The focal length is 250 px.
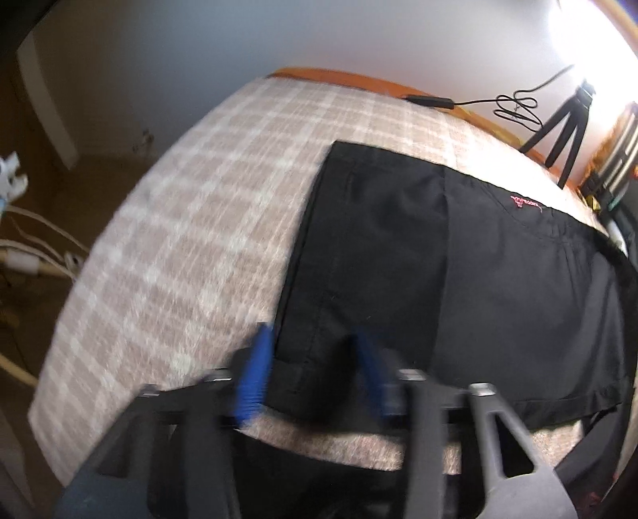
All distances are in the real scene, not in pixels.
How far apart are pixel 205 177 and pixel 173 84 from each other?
0.47 m

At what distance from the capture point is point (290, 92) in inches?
9.65

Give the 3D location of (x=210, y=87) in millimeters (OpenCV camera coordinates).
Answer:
(-220, -371, 379)

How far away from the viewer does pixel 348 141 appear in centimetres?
19.6

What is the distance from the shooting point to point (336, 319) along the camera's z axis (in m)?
0.12

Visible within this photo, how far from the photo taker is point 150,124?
500mm

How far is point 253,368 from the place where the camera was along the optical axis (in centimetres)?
8.2

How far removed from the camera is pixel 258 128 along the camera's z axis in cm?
20.3

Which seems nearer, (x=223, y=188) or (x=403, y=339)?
(x=403, y=339)

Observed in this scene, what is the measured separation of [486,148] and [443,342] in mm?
259

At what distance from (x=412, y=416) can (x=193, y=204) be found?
0.576 feet

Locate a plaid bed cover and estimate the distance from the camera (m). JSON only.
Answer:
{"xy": [191, 224], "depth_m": 0.150}

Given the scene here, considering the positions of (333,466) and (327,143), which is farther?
(327,143)

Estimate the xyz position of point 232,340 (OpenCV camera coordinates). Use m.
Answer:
(-0.043, 0.039, 0.117)

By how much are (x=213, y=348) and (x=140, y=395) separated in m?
0.06

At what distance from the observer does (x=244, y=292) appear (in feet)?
0.42

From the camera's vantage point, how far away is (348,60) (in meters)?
0.28

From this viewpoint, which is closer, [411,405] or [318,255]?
[411,405]
